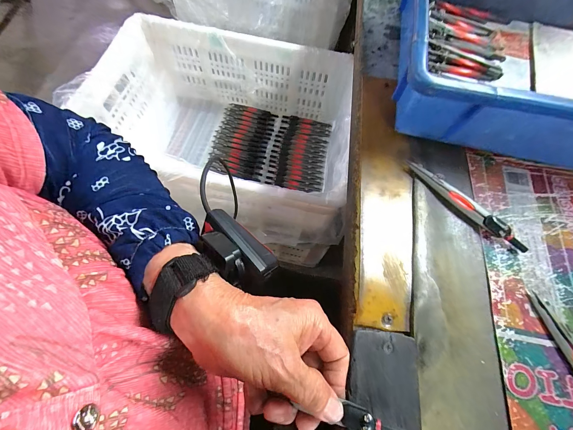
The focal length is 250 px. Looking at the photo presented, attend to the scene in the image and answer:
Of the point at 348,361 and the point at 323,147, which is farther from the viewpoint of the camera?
the point at 323,147

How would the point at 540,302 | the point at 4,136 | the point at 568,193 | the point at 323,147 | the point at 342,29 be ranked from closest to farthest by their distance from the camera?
the point at 4,136 < the point at 540,302 < the point at 568,193 < the point at 323,147 < the point at 342,29

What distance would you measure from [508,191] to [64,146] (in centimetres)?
41.2

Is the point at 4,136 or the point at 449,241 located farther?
the point at 449,241

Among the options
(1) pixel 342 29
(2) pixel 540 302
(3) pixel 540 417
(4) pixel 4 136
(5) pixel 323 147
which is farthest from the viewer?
(1) pixel 342 29

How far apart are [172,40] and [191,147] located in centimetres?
22.2

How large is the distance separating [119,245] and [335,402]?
0.184 metres

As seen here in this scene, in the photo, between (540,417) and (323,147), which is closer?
(540,417)

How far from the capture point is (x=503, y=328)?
8.28 inches

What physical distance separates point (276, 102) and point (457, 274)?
22.04 inches

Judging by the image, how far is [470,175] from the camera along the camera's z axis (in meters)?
0.268

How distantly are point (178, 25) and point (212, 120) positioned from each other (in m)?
0.200

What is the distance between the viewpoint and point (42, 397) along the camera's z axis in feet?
0.400

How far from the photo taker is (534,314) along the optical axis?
0.711ft

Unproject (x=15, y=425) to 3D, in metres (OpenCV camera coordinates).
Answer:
(-0.118, 0.092, 0.111)

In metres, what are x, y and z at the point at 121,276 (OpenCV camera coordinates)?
(-0.113, 0.042, 0.175)

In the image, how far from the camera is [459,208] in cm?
24.8

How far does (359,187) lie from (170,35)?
546 mm

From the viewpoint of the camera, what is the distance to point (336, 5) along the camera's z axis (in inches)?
25.17

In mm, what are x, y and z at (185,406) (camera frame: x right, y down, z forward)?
(-79, 150, 198)

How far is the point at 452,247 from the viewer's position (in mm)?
236

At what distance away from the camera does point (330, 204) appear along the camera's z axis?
1.257ft

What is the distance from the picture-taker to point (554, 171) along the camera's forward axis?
0.899 feet
